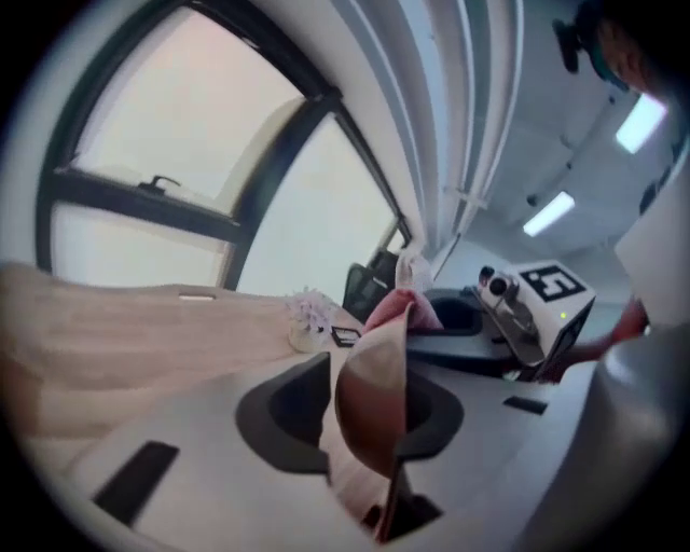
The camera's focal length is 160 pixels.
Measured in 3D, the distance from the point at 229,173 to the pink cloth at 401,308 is 34.0 inches.
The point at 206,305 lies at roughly 15.4 inches from the camera.
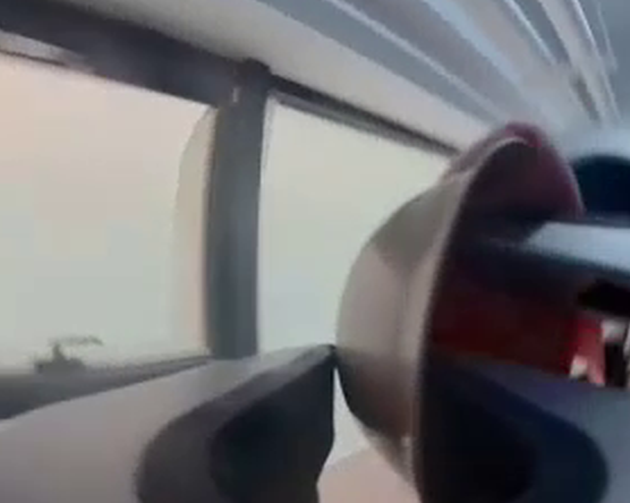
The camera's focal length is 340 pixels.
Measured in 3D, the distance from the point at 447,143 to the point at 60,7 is 61.8 inches.
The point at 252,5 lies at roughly 25.5 inches from the camera.
